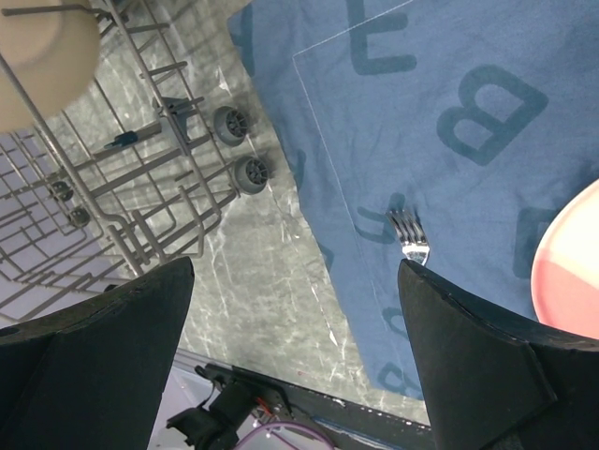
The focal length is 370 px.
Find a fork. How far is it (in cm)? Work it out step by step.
Position in the image: (409, 239)
Endpoints: (400, 241), (423, 231)
Apparent size = sqrt((423 - 400)^2 + (241 - 231)^2) = 25 px
True size ≈ 2.1 cm
Distance from the camera = focal length * true size / apparent size = 370 * 2.1 / 25 = 31.1 cm
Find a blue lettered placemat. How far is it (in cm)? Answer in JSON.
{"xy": [430, 122], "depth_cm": 23.9}
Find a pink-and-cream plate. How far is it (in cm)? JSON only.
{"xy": [574, 272], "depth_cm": 23.3}
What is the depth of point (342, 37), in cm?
24.6
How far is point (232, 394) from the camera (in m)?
0.61
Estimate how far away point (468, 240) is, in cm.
26.7
